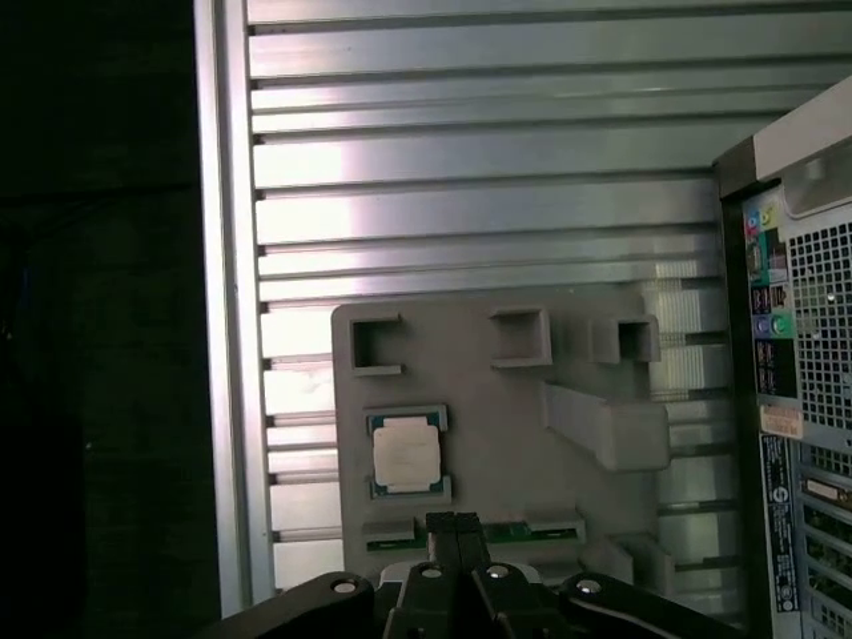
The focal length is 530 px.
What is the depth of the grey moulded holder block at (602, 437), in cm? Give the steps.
Real size ~ 2.8 cm
Edge pixels: (598, 461), (609, 400)
Apparent size = sqrt((609 - 598)**2 + (461 - 400)**2) = 62 px
Distance = focal length * real size / apparent size = 530 * 2.8 / 62 = 23.9 cm
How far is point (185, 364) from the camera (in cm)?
119.2
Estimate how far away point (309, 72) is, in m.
0.376
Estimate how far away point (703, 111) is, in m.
0.380
